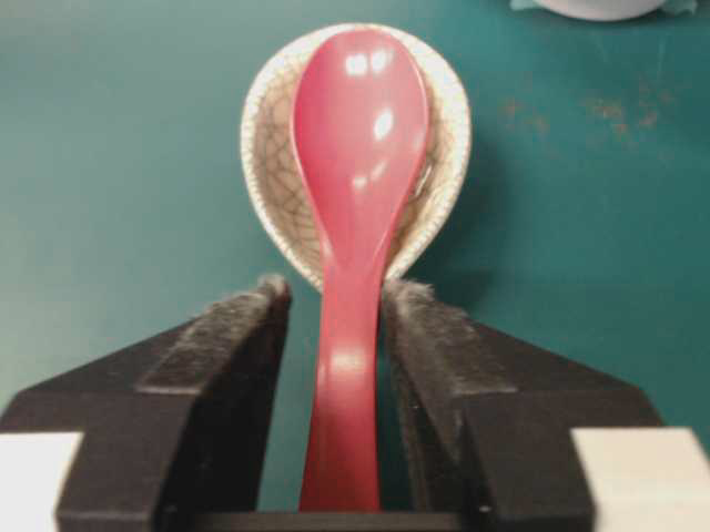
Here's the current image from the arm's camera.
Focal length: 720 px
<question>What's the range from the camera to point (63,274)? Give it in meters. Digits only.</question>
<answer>0.213</answer>
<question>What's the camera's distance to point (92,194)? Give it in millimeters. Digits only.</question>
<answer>228</answer>
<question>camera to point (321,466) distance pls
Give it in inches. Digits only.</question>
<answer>6.3</answer>
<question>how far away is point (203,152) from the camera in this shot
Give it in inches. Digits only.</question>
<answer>9.3</answer>
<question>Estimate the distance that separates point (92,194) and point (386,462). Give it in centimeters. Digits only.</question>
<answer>12.5</answer>
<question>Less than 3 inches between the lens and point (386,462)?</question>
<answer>No</answer>
